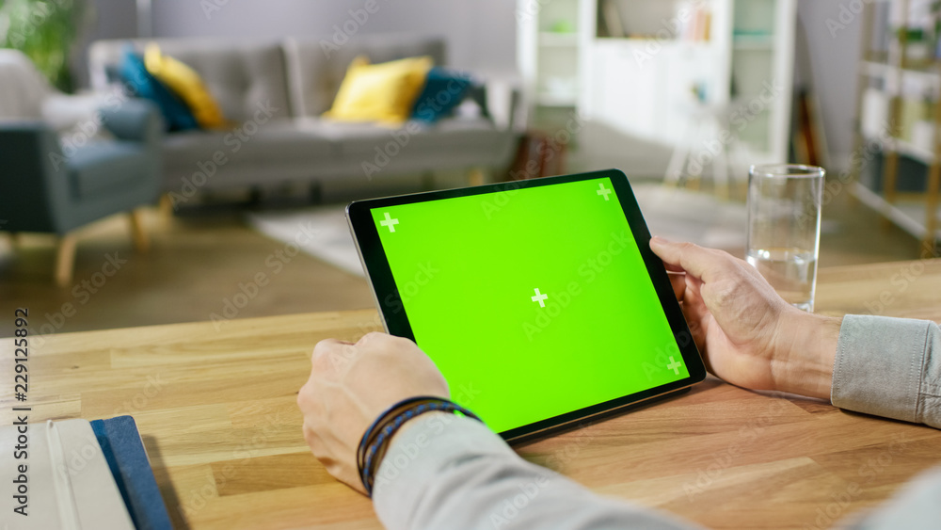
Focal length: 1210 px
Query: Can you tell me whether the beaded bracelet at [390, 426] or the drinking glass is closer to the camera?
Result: beaded bracelet
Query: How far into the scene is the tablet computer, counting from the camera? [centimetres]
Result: 92.5
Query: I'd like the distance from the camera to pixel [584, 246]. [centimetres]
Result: 94.6
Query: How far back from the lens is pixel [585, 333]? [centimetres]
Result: 93.1
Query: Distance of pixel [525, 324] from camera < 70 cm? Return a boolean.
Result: False
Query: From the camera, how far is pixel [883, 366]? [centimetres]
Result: 92.8
